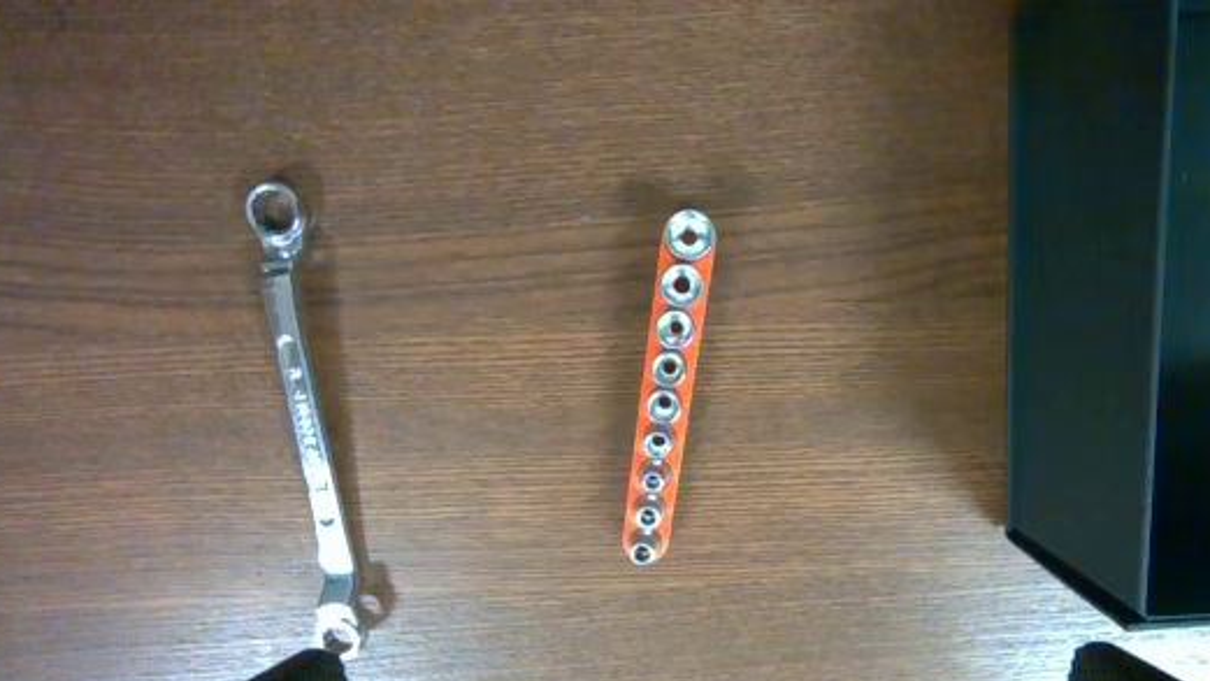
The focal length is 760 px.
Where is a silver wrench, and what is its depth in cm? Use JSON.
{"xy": [275, 210], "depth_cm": 25.5}
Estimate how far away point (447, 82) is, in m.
0.250
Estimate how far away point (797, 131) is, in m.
0.254
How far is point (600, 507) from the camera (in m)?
0.273
